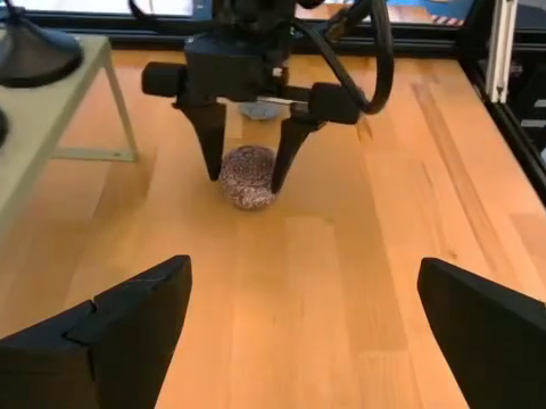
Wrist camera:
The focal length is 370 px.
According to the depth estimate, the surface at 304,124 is 30.1 centimetres from the camera.
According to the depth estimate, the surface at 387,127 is 46.6 centimetres from the camera.
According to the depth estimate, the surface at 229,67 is 24.8 centimetres from the camera.
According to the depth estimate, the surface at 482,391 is 7.9 centimetres from the camera.
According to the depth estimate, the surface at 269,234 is 35.7 centimetres from the camera.
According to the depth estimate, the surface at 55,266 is 32.3 centimetres from the camera.
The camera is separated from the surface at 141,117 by 45.2 centimetres.
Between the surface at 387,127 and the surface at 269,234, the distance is 22.3 centimetres.
